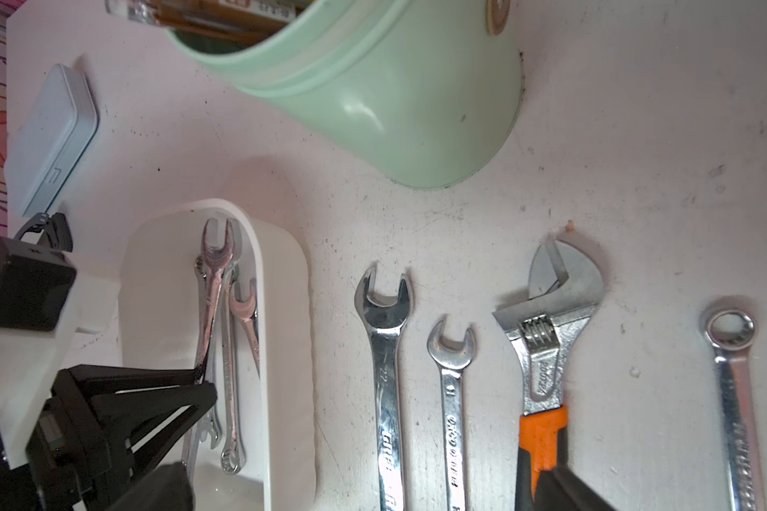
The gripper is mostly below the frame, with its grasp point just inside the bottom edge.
In this image, is the smaller wrench @ (245, 308) less than 42 centimeters from the tips of the fingers?
yes

